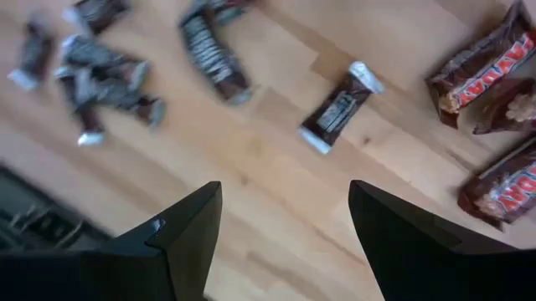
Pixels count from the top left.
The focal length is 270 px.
How far does the dark brown-red candy bar near (490, 58) lie from the point of view of this shot? (in centimeters) No need to be exact. -> about 17 cm
Left or right of the claw is the dark brown-red candy bar near (490, 58)? -> right
up or down in the cam view to aim at the dark brown-red candy bar near (490, 58) -> up
